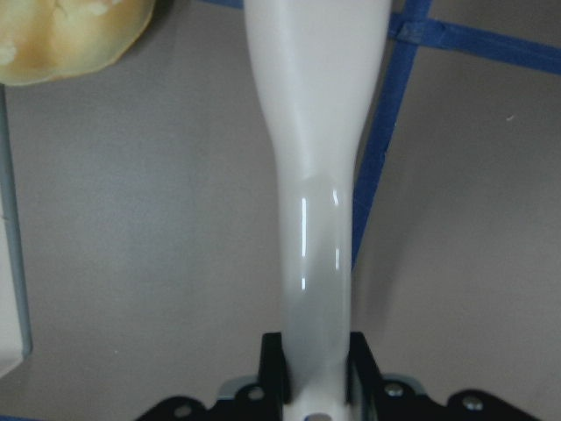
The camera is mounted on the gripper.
Q1. Find the distance between the point at (193,48) and the camera. Answer in a sentence.
A1. The point at (193,48) sits 161 mm from the camera.

Q2. Point to a smooth cream-white plastic handle, then give the depth in mm. It may not be in the frame, in which case answer "unknown".
A2. (316,175), 129 mm

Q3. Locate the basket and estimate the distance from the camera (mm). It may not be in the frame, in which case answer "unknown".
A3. unknown

